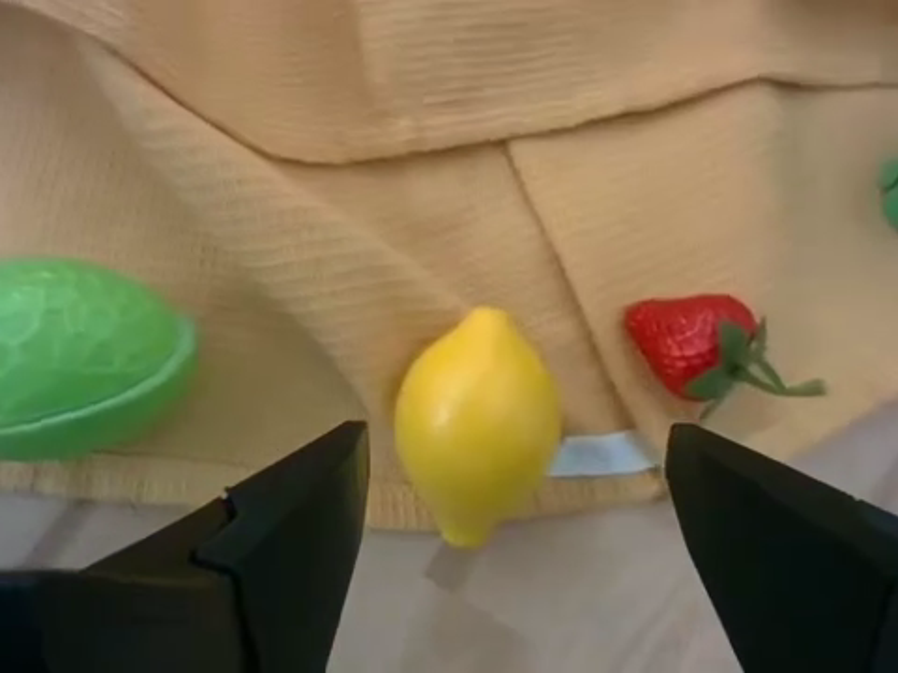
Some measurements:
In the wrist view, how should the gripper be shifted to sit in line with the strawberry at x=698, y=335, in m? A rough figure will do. right 0.05m, up 0.00m
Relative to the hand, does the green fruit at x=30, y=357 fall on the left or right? left
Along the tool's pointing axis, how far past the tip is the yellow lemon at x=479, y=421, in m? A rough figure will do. around 0.04m
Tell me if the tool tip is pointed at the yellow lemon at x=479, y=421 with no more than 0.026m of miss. yes
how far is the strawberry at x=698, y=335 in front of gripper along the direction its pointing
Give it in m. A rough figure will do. around 0.06m
